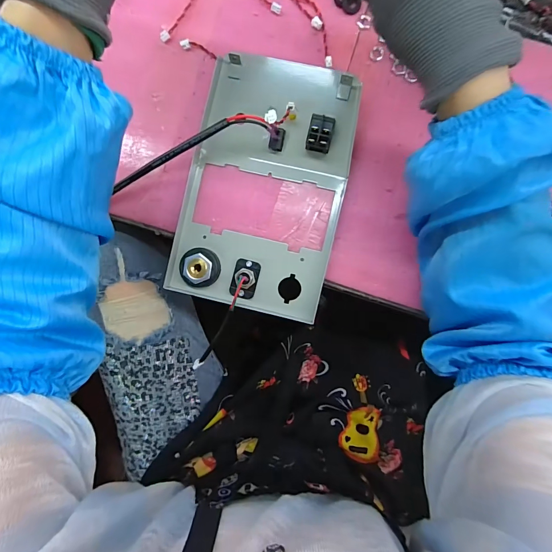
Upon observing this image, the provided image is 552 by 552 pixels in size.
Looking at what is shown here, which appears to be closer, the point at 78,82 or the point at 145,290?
the point at 78,82

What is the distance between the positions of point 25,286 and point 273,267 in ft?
0.642

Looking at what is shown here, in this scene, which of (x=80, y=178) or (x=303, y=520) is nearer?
(x=80, y=178)

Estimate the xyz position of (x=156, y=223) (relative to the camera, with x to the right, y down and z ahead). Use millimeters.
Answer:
(-120, -53, 331)

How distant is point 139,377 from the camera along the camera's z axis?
389mm

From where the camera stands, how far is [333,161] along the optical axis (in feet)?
1.027

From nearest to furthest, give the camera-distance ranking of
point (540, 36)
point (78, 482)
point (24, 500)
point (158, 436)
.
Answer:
1. point (24, 500)
2. point (78, 482)
3. point (540, 36)
4. point (158, 436)

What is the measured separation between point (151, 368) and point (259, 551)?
0.790 ft

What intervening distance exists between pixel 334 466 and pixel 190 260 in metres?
0.323

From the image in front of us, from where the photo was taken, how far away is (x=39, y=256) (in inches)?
7.91

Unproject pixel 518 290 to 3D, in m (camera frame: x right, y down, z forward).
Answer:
(0.164, 0.010, 0.221)

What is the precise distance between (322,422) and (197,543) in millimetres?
274

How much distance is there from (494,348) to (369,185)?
0.583 ft

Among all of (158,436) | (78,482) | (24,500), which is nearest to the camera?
(24,500)

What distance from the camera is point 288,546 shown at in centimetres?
20.6

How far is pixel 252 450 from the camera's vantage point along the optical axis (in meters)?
0.403

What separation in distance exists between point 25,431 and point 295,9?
41.4 centimetres

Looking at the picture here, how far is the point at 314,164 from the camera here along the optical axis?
318 millimetres

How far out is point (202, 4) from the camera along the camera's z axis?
334mm

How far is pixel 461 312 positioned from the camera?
0.800 feet

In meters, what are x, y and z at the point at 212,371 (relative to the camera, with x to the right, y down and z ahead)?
(-0.090, 0.136, 0.467)

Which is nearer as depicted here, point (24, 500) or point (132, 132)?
point (24, 500)

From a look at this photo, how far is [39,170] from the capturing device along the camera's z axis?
0.176m
